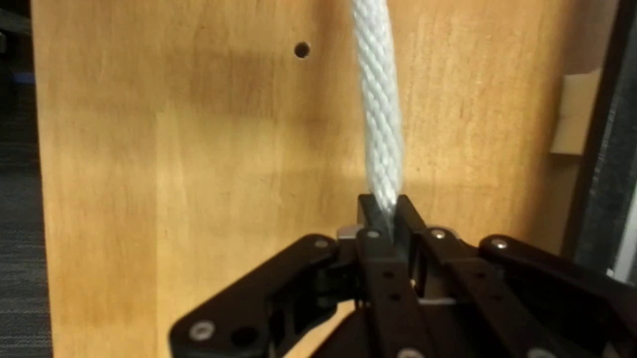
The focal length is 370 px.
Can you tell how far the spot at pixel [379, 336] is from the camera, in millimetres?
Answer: About 74 millimetres from the camera.
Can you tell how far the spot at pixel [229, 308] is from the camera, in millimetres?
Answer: About 90 millimetres from the camera.
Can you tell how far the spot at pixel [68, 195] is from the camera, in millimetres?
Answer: About 224 millimetres from the camera.
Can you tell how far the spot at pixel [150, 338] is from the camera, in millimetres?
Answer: About 251 millimetres from the camera.
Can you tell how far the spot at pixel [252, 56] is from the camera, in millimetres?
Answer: About 219 millimetres from the camera.
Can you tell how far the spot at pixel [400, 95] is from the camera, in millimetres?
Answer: About 233 millimetres from the camera.
